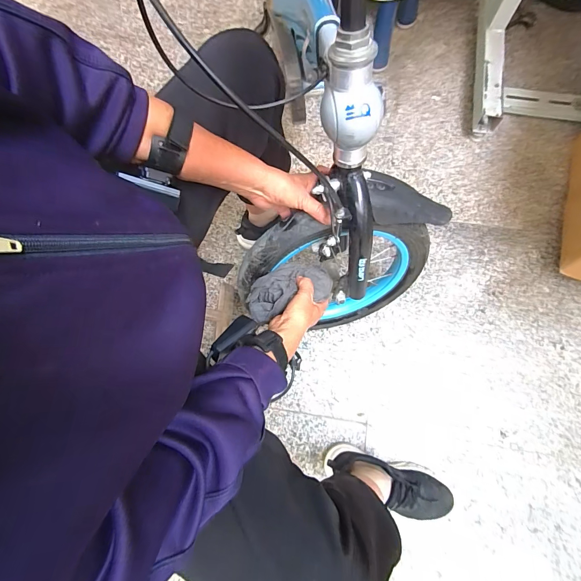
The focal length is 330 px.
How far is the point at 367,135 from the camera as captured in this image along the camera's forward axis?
340mm

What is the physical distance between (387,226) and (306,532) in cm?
38.4

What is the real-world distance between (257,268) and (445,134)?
0.688m

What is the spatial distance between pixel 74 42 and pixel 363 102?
250 mm

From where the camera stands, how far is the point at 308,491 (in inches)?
12.87

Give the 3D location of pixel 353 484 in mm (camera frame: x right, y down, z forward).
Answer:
(90, 278, 474)

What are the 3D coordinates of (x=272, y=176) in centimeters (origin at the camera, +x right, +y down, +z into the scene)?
(-2.3, -14.2, 41.2)

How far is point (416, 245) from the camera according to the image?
21.37 inches

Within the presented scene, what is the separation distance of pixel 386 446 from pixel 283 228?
0.499 meters

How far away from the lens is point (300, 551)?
270 millimetres

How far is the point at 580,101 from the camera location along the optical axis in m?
0.820

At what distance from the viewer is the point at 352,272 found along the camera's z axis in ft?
1.662

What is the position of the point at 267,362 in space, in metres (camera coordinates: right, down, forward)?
(-0.027, 0.082, 0.378)

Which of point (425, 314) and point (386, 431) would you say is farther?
point (425, 314)

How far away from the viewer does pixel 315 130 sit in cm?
88.6

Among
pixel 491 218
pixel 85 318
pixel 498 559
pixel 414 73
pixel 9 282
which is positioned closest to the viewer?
pixel 9 282

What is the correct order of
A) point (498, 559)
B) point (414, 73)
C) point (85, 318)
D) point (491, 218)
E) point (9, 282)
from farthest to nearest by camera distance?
1. point (414, 73)
2. point (491, 218)
3. point (498, 559)
4. point (85, 318)
5. point (9, 282)

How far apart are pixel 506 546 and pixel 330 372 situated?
45.0 cm

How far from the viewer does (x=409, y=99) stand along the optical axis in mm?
901

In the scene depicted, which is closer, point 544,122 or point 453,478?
point 453,478

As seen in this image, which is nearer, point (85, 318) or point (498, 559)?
point (85, 318)

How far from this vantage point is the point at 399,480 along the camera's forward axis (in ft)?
1.904

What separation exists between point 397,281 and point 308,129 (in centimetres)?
51.6
